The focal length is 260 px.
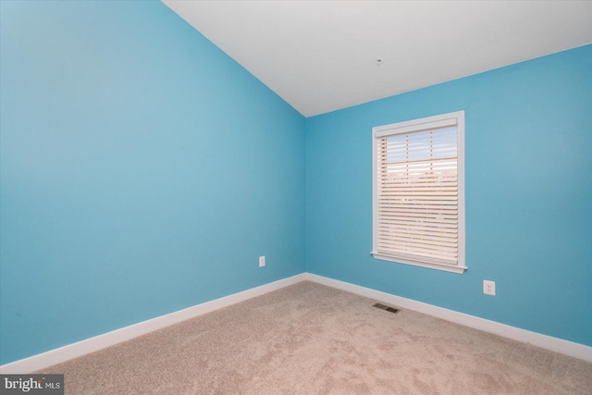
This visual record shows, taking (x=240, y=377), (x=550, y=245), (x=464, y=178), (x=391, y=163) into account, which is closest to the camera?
(x=240, y=377)

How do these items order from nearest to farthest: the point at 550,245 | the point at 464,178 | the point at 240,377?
the point at 240,377 → the point at 550,245 → the point at 464,178

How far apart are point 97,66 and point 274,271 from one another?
2730 millimetres

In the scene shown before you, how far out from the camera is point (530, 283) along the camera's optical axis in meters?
2.13

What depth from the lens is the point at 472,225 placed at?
240cm

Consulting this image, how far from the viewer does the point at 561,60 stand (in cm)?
202

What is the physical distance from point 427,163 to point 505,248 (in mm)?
1024

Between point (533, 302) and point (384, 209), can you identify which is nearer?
point (533, 302)

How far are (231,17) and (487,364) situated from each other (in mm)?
3497

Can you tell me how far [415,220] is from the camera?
278 cm

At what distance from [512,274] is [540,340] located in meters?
0.52

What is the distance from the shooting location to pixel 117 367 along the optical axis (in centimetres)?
178

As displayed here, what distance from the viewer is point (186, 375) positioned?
5.59 ft

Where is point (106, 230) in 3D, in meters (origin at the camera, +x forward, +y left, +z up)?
(2.06, 1.51, -0.27)

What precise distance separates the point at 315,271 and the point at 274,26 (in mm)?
2997

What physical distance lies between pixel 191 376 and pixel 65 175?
1678 mm

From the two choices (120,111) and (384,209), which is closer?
(120,111)

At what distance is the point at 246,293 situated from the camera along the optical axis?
3021 mm

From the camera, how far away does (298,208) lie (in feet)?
12.3

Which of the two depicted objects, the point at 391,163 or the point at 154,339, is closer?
the point at 154,339

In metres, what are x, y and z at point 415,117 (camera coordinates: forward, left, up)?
(2.77, -1.29, 0.87)

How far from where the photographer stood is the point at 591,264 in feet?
6.23

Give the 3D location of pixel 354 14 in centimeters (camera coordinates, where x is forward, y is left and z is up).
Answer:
(209, -48, 148)
